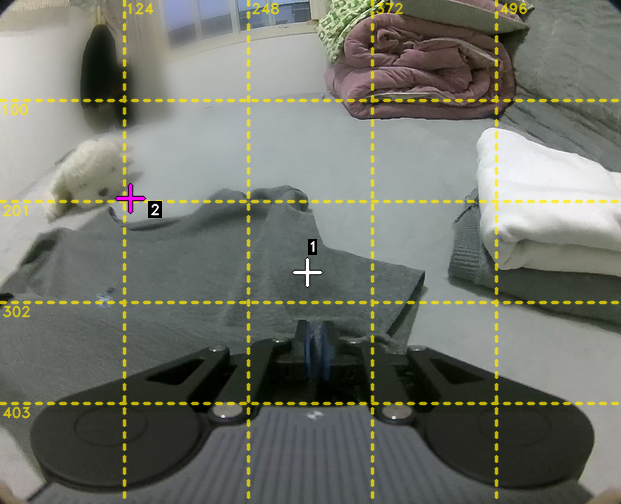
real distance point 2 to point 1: 394 millimeters
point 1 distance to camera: 190 millimeters
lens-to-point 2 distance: 412 millimeters
